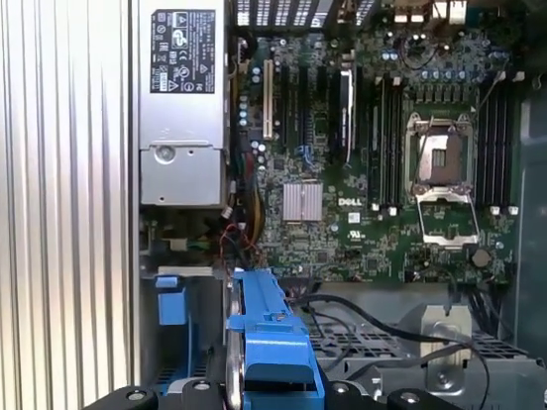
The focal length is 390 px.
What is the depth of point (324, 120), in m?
0.448
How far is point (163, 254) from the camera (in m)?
0.341
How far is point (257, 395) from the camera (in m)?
0.100
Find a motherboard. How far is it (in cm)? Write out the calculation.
Location: (381, 131)
Edges: (249, 145), (515, 155)
Apparent span = √((515 − 249)² + (155 − 145)²) = 266 px
True span ≈ 30.6 cm
Depth = focal length × true span ÷ apparent span = 390 × 30.6 ÷ 266 = 44.9 cm
